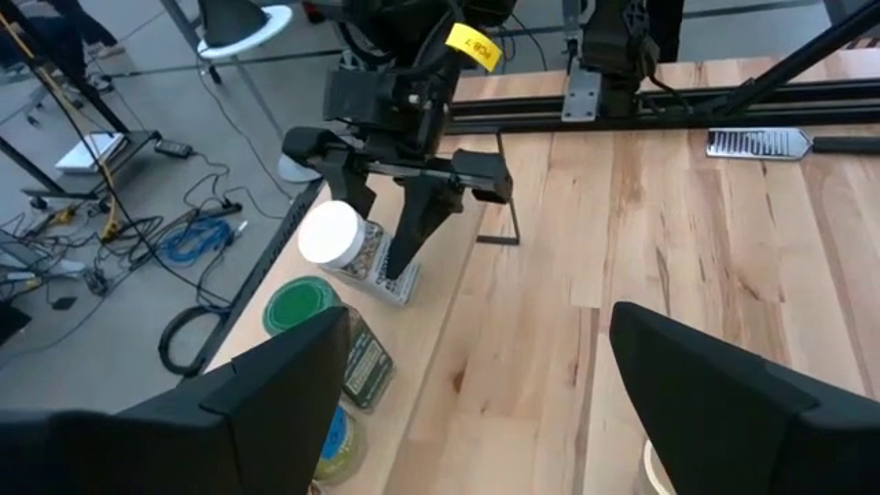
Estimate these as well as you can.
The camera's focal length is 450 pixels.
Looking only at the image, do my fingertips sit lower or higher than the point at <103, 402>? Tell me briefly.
In the image, the fingertips appear higher than the point at <103, 402>.

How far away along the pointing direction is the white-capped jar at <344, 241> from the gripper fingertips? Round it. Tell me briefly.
0.18 m along the approach axis.

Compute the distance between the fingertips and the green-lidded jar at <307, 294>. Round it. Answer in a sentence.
It measures 0.18 m.

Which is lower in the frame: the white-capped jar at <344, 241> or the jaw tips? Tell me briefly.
In the frame, the jaw tips appear lower than the white-capped jar at <344, 241>.

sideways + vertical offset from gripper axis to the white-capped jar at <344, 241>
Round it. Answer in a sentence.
It's 0.08 m left and 0.04 m down in the gripper's frame.

